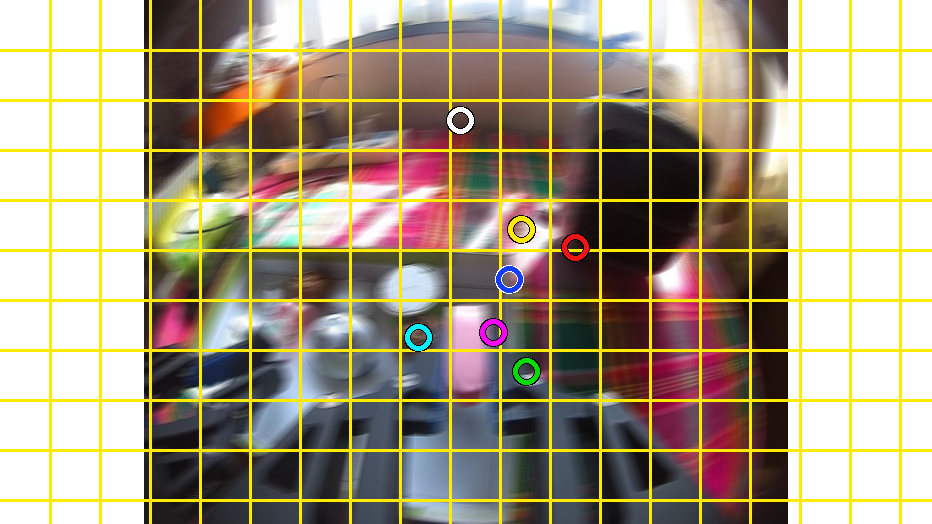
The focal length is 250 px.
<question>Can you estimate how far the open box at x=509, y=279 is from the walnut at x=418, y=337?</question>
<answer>61 mm</answer>
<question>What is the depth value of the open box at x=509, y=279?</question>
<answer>144 mm</answer>
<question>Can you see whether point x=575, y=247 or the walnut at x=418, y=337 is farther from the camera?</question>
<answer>point x=575, y=247</answer>
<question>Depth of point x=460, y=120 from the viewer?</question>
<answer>408 mm</answer>
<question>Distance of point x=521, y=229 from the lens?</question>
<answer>216 mm</answer>
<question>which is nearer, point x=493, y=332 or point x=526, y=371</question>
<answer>point x=526, y=371</answer>
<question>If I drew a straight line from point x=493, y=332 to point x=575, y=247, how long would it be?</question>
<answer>110 mm</answer>
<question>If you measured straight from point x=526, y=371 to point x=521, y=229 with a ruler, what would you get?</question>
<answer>153 mm</answer>
